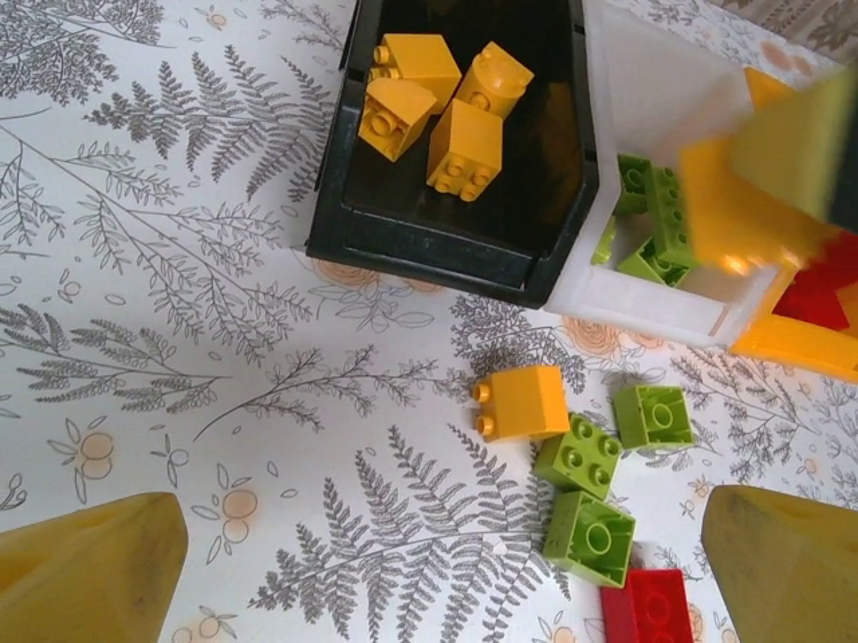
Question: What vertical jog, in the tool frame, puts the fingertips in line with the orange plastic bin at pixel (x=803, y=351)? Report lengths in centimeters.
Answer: Move the gripper 8.0cm down.

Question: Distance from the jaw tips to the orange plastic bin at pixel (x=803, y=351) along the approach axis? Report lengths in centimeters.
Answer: 20.5cm in the pointing direction.

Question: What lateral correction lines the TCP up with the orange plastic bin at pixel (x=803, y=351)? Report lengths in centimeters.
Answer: Looks like 22.1cm right.

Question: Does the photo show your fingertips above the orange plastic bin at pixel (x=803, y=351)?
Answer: No.

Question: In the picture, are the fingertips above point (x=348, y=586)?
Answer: Yes.

